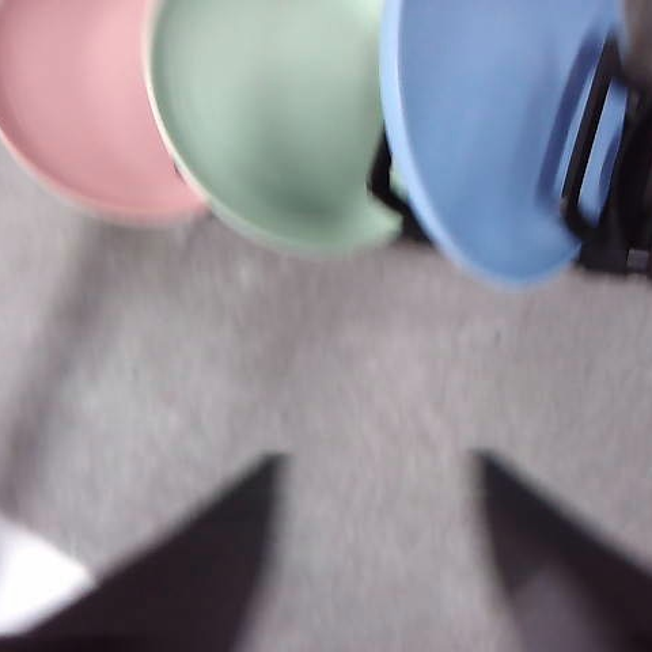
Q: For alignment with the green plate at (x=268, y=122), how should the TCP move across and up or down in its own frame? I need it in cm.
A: The sideways and vertical offset from the gripper's axis to the green plate at (x=268, y=122) is 6.6 centimeters to the left and 5.1 centimeters up.
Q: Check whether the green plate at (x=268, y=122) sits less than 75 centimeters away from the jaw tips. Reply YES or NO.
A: YES
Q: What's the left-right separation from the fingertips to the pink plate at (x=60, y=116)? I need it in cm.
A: Compared with the fingertips, the pink plate at (x=60, y=116) sits off to the side by 22.9 centimeters to the left.
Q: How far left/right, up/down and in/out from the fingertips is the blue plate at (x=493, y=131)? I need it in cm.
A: In the tool frame, the blue plate at (x=493, y=131) is offset from the fingertips by 5.9 centimeters to the right, 5.1 centimeters up and 22.0 centimeters forward.
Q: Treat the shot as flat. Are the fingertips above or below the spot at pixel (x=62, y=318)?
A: The fingertips appear below the spot at pixel (x=62, y=318) in the shot.
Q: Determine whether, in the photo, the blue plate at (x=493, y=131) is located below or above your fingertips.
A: In the photo, the blue plate at (x=493, y=131) is above the fingertips.
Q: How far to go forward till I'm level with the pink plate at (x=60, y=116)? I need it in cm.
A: The approach-axis offset between the TCP and the pink plate at (x=60, y=116) is 37.0 centimeters.
